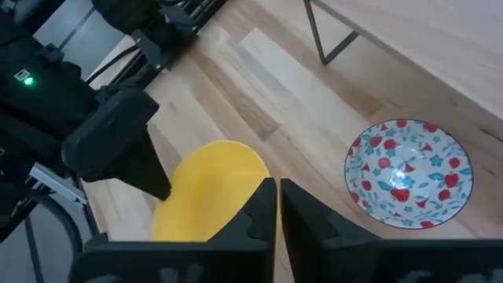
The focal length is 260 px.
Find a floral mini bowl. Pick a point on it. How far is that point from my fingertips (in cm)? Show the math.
Where the fingertips would meet: at (277, 186), depth: about 10.9 cm
Floral mini bowl: at (409, 177), depth: about 30.9 cm
Forward = object depth - fingertip depth = 30.9 - 10.9 = 20.0 cm
Right of the fingertips: about 18.2 cm
Down from the fingertips: about 2.4 cm
Distance = sqrt(forward^2 + right^2 + down^2) = sqrt(20.0^2 + 18.2^2 + 2.4^2) = 27.1 cm
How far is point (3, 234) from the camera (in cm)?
59.1
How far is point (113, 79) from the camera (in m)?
0.56
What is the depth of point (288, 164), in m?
0.38
